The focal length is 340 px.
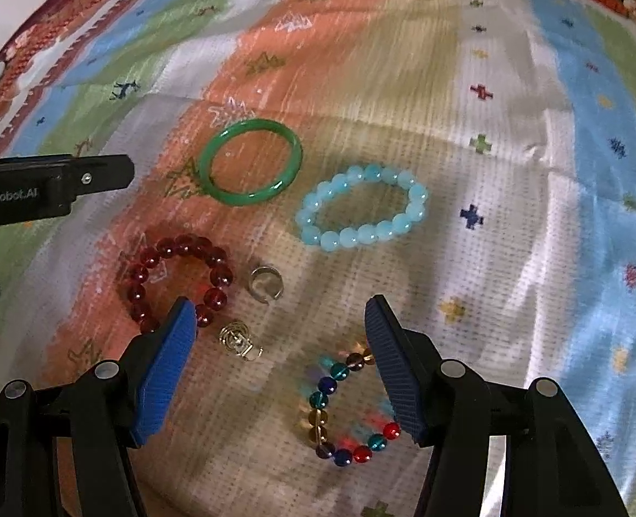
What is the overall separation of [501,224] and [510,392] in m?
0.138

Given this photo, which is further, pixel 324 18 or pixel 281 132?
pixel 324 18

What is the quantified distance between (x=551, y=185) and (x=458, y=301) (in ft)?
0.361

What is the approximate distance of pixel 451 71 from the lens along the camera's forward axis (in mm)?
236

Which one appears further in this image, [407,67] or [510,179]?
[407,67]

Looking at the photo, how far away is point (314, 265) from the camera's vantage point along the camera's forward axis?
7.63 inches

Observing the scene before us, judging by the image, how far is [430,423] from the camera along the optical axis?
0.068 metres

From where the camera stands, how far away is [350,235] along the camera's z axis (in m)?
0.195

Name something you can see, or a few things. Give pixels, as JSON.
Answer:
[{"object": "multicolour bead bracelet", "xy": [344, 406]}, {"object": "gold ring", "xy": [239, 341]}, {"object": "silver ring", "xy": [264, 283]}, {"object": "green bangle", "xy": [252, 162]}, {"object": "pale blue bead bracelet", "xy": [363, 205]}, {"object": "red bead bracelet", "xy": [176, 280]}]

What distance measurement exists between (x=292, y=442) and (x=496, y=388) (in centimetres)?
11.6

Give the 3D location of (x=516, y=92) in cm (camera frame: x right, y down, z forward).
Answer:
(17.0, -13.1, 22.0)

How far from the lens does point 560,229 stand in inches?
7.10

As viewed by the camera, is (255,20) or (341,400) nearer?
(341,400)

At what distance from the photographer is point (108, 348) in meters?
0.182

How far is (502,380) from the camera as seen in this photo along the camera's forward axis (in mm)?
157

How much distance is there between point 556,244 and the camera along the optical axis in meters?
0.178

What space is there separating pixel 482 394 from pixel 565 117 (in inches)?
10.09

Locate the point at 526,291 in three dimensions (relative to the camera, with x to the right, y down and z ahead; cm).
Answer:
(12.3, 2.2, 17.2)
